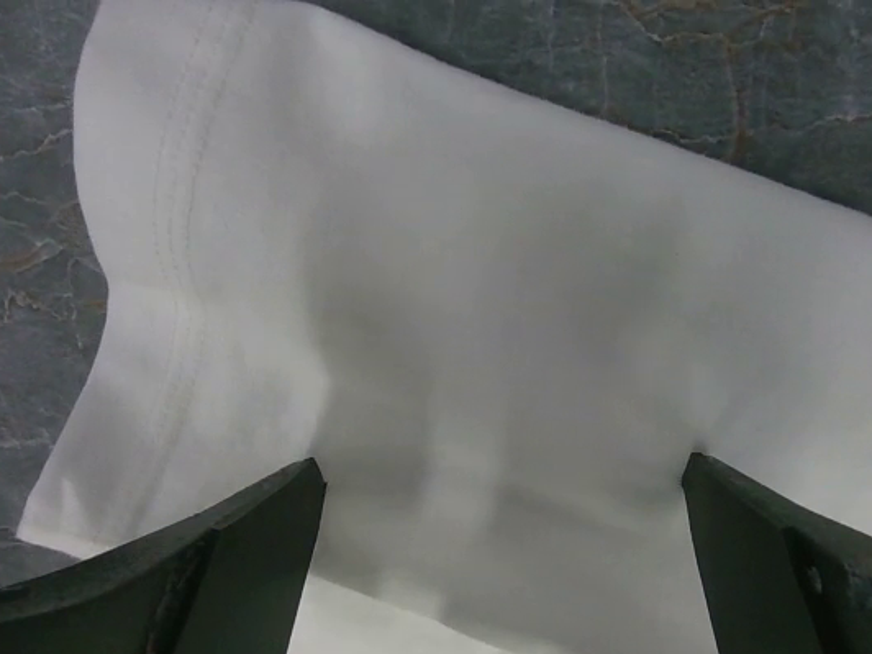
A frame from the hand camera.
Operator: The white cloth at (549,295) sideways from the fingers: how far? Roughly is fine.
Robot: Just about 1 centimetre to the right.
